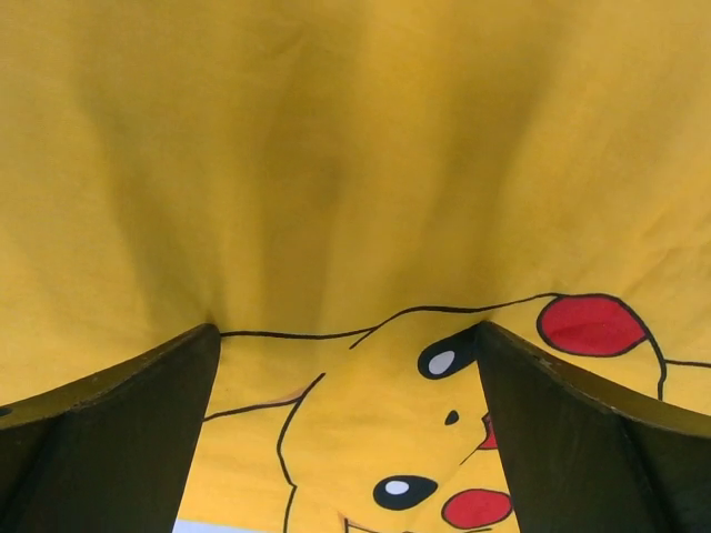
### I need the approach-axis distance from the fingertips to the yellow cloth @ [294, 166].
Roughly 1.5 centimeters.

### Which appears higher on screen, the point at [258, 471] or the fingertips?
In the picture, the fingertips appear higher than the point at [258, 471].

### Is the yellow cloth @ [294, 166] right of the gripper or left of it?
Left, no doubt.

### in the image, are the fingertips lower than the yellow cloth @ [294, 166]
Yes.

